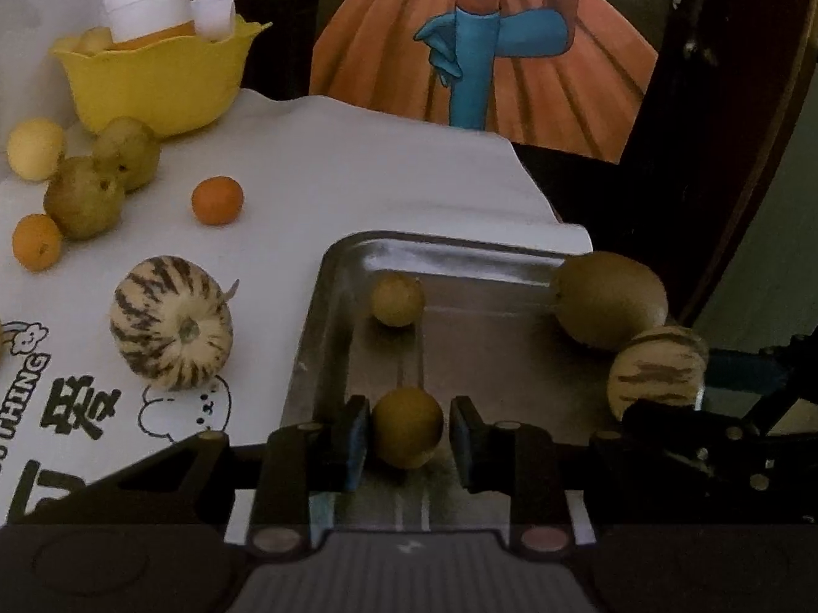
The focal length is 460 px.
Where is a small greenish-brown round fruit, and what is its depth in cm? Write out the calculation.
Location: (408, 421)
Opposite edges: (407, 387), (407, 469)
Apparent size = 469 - 387 = 82 px
True size: about 2.9 cm
Depth = focal length * true size / apparent size = 460 * 2.9 / 82 = 16.3 cm
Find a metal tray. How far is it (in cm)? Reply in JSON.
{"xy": [486, 340], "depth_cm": 22.8}
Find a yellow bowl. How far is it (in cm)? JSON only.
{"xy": [175, 84], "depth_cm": 31.0}
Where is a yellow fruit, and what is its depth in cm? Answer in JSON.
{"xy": [35, 148], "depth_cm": 25.7}
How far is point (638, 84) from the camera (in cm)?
70.4
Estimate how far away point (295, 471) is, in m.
0.082
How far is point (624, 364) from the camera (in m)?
0.177
